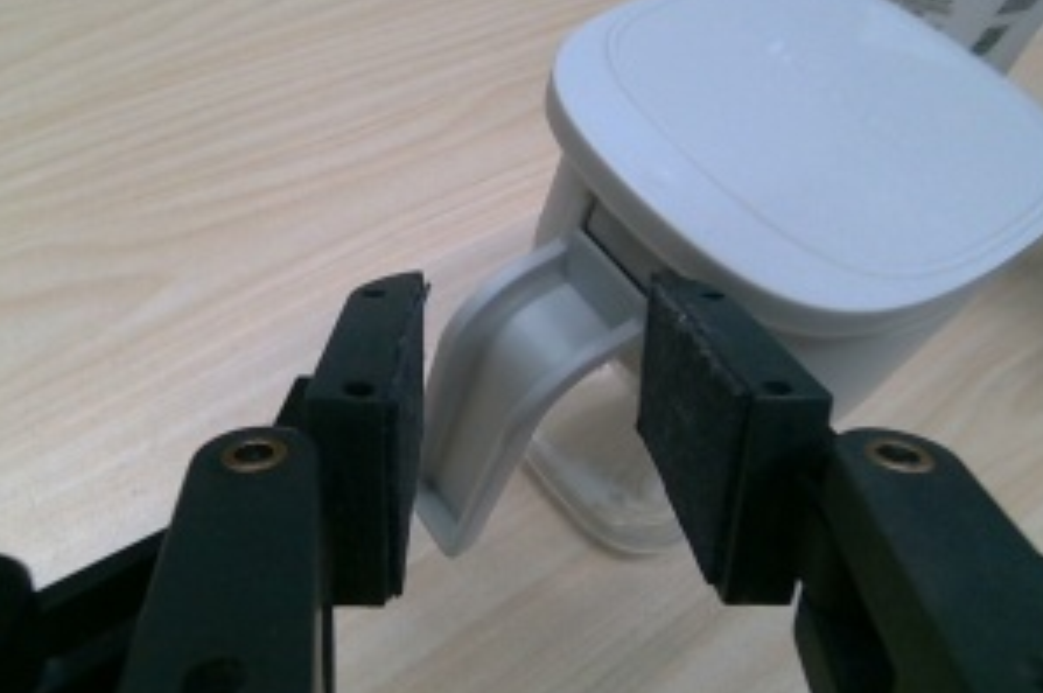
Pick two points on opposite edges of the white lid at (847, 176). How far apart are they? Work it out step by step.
Real span ≈ 7.4 cm
Edges: (603, 14), (990, 272)
Apparent span = √((990 − 603)² + (272 − 14)²) = 465 px
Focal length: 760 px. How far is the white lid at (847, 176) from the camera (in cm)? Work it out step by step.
Distance from the camera = focal length × real span ÷ apparent span = 760 × 7.4 ÷ 465 = 12.1 cm
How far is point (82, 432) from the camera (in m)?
0.20
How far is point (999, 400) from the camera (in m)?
0.25
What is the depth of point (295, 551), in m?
0.06
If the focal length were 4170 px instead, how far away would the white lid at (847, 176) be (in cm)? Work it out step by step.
Distance from the camera = focal length × real span ÷ apparent span = 4170 × 7.4 ÷ 465 = 66.4 cm
